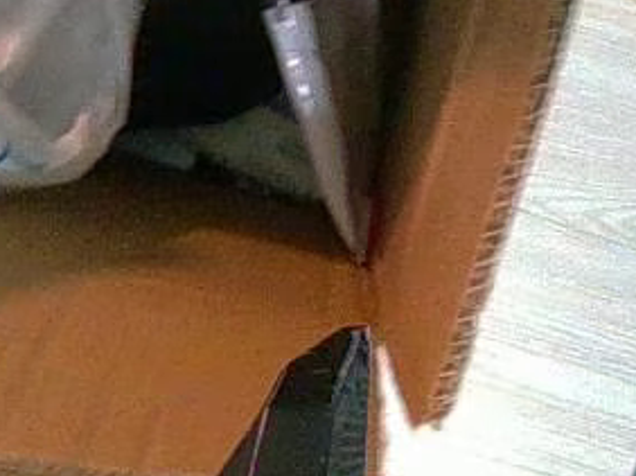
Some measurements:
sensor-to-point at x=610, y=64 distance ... 66.9cm.
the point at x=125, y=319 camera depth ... 31.8cm.
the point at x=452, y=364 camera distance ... 24.3cm.
